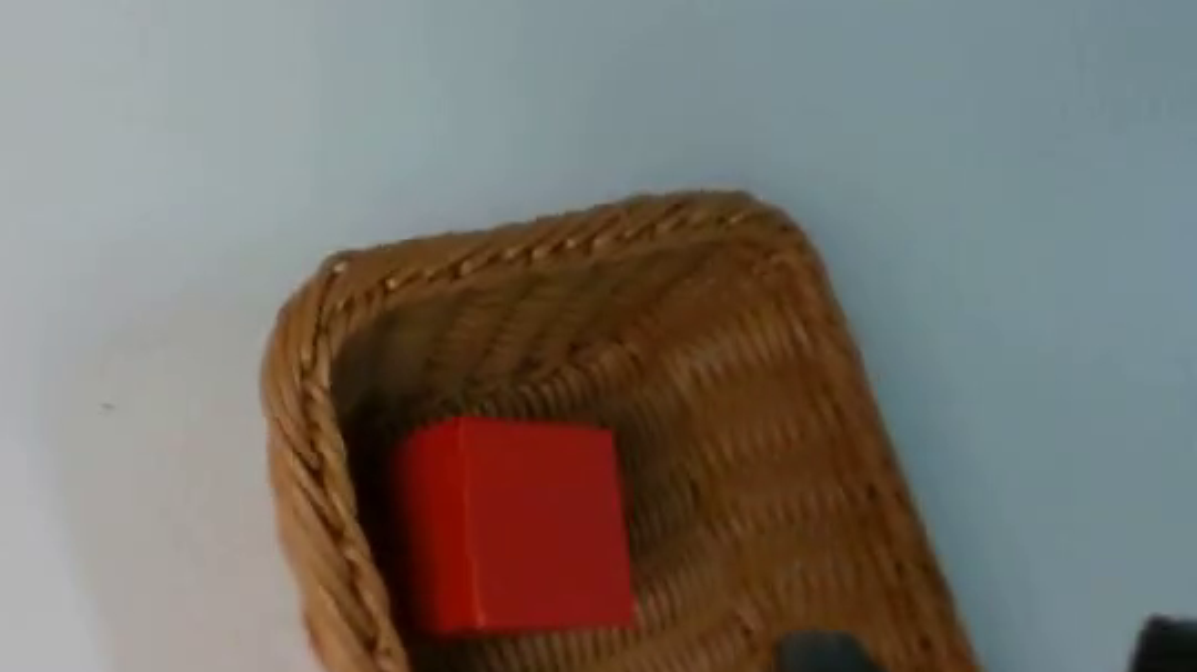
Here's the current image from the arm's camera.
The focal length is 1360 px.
For the woven wicker basket and the red cube, which is farther from the camera? Reply in plain English.
Ranking the woven wicker basket and the red cube by depth, the farther comes out as the woven wicker basket.

What would you say the width of the red cube is in millimeters? A rough figure will do. Reply in plain English.
The red cube has a width of 60 millimetres.

Any idea how far the red cube at (510, 537) is from the woven wicker basket at (672, 322) in millimeters? A rough figure will do. Reply in plain English.
A string stretched from the red cube at (510, 537) to the woven wicker basket at (672, 322) would measure 114 millimetres.

